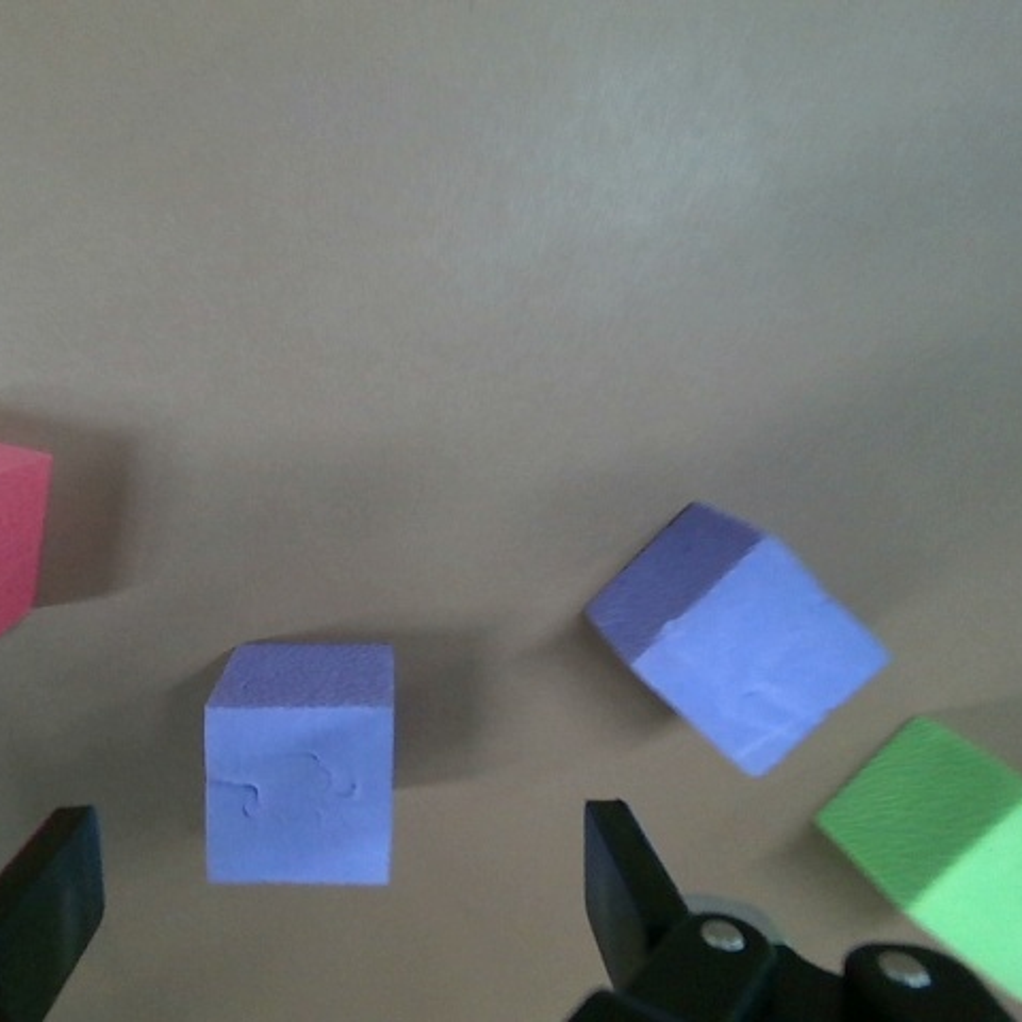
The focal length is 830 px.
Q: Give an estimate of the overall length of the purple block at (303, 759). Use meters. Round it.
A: It measures roughly 0.08 meters.
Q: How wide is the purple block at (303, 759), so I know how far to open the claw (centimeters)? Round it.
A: Somewhere near 6 centimeters.
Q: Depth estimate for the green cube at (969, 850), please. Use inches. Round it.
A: 11 inches from the camera.
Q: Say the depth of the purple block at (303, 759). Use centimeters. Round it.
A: Somewhere near 25 centimeters.
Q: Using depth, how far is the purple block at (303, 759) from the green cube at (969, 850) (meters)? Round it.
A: ~0.22 meters
